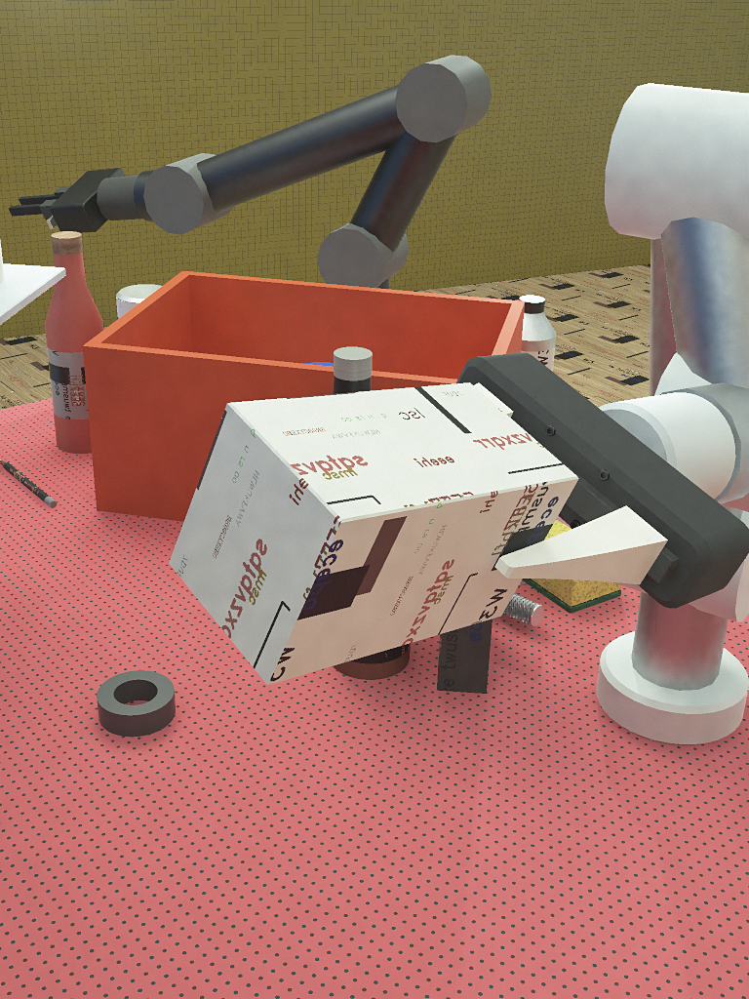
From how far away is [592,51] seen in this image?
167.65 inches

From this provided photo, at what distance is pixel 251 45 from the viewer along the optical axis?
373.7 cm

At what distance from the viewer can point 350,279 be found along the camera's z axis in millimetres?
1544

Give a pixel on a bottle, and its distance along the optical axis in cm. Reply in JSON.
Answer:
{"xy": [67, 341], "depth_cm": 125.0}

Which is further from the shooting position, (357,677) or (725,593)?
(357,677)

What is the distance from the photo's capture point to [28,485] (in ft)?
4.00

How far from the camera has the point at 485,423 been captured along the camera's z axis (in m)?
0.48

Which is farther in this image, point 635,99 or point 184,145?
point 184,145

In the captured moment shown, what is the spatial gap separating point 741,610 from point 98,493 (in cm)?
63.0

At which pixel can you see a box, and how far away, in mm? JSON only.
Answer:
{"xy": [362, 521], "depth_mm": 392}

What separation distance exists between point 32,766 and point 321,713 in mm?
209

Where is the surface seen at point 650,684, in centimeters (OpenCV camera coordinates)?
(20.3, 13.6, 88.8)

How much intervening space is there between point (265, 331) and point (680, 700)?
2.183ft

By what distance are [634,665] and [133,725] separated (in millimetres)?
372

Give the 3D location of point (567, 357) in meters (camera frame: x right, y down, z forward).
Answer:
(0.600, -0.442, 3.761)

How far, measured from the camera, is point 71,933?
707 mm

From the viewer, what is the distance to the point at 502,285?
14.592 feet

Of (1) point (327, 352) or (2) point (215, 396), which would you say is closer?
(2) point (215, 396)

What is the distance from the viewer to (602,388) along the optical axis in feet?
11.57
